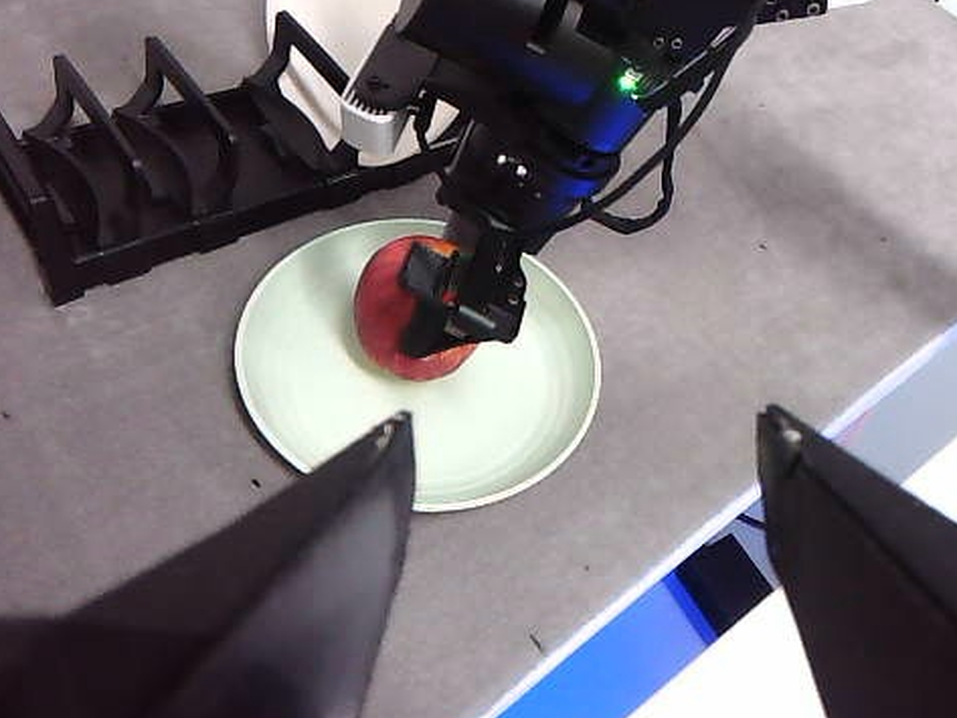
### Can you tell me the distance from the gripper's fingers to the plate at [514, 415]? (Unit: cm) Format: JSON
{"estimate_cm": 39.2}

